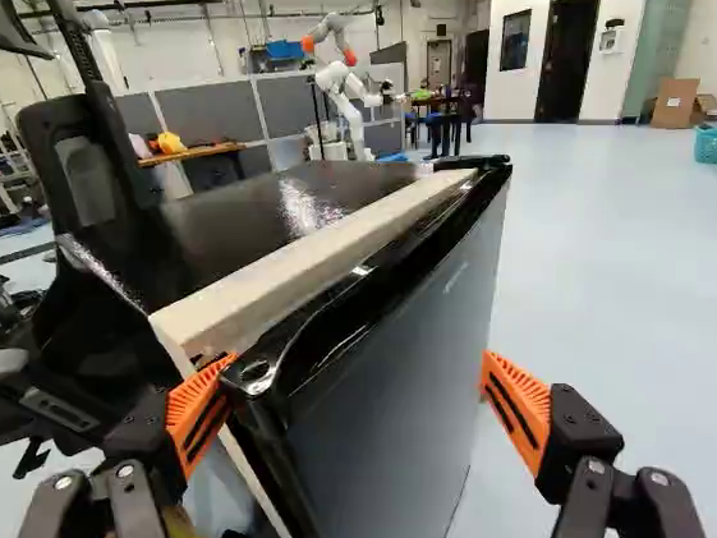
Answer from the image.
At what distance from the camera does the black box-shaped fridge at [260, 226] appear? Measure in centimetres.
Roughly 31.4 cm.
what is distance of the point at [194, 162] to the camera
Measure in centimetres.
Looks like 285.5 cm.
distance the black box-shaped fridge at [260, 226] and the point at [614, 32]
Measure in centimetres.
Approximately 752.5 cm.
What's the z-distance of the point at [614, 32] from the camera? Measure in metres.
Maybe 5.118 m.
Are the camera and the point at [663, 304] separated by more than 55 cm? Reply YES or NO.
YES
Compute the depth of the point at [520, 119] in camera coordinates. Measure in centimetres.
686.0 cm or so.
